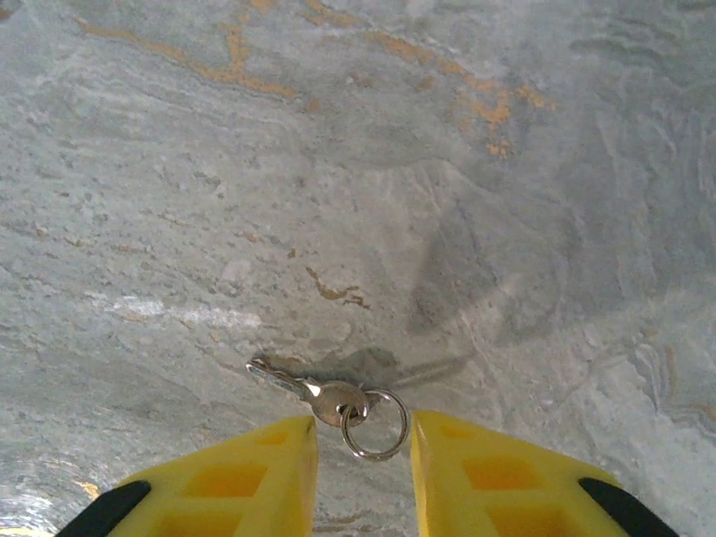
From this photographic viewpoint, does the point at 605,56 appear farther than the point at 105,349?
No

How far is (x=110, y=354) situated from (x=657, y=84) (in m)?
0.130

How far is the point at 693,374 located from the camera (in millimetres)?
99

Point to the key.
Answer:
[308, 387]

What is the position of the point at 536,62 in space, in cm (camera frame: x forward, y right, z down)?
(8.1, 3.3, -3.9)

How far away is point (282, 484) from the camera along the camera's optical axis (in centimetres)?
6.4

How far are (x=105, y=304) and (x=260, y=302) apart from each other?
0.118 feet

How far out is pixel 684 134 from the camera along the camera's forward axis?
84 mm

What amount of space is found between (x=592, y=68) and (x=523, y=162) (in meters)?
0.021

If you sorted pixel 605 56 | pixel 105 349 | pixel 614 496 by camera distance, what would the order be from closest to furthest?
pixel 614 496, pixel 605 56, pixel 105 349

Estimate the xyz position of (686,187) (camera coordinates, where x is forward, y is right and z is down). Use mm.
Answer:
(87, 65, -16)

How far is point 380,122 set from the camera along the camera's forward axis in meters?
0.085

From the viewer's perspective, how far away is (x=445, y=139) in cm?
8.6

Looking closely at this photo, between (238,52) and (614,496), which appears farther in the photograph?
(238,52)

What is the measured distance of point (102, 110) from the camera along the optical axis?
0.284 feet

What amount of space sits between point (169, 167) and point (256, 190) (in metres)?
0.019

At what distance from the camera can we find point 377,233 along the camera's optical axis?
92 millimetres

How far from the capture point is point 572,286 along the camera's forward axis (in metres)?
0.094
